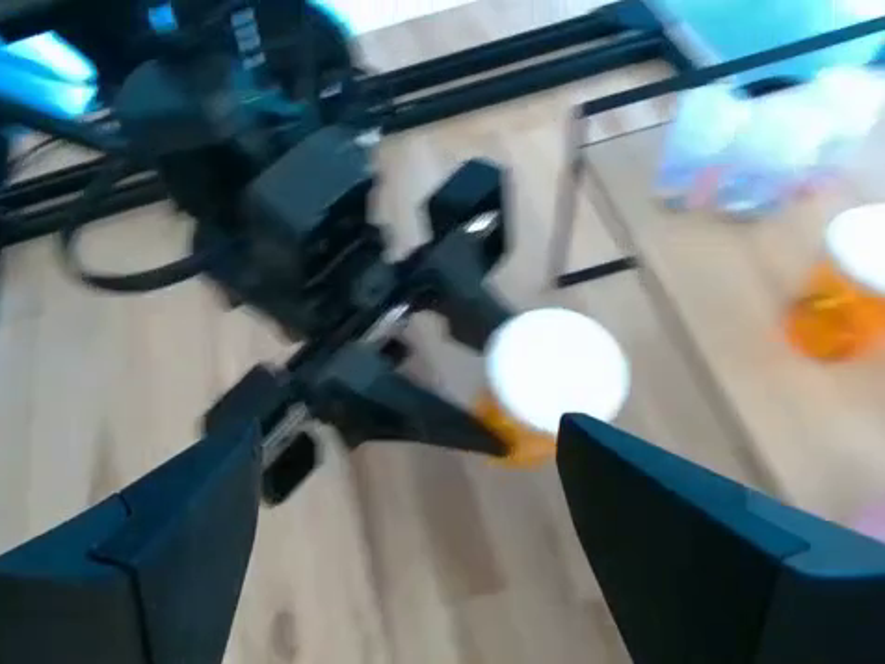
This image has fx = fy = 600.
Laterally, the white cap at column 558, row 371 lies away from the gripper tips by 60 mm right.
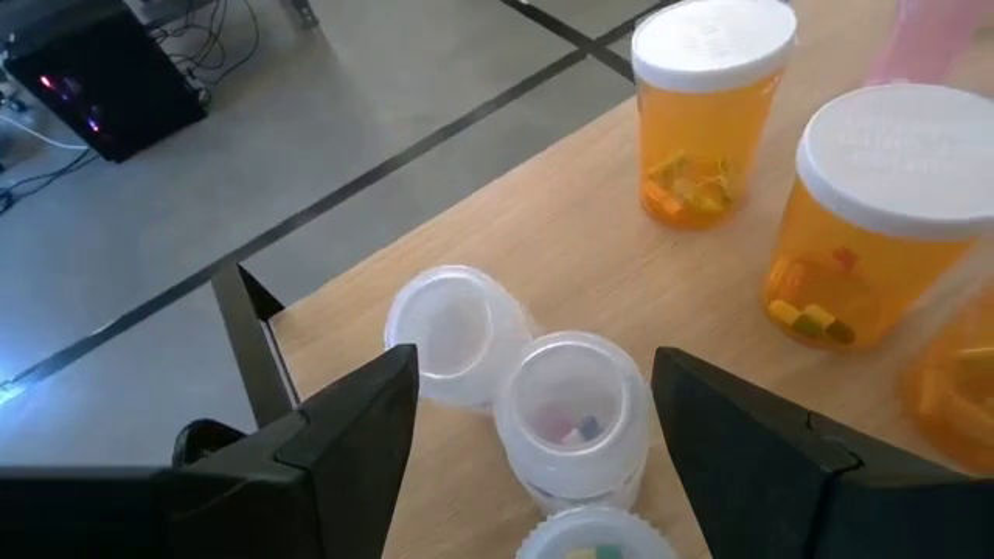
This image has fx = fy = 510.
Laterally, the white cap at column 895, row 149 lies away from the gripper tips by 78 mm right.
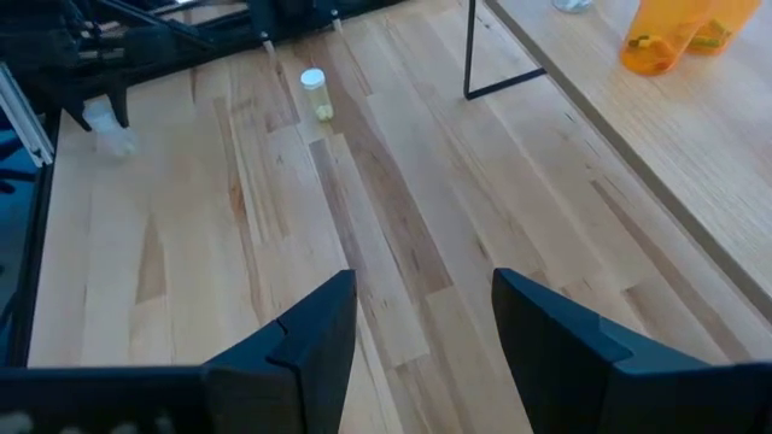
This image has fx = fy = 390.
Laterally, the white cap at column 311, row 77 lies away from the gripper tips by 105 mm left.
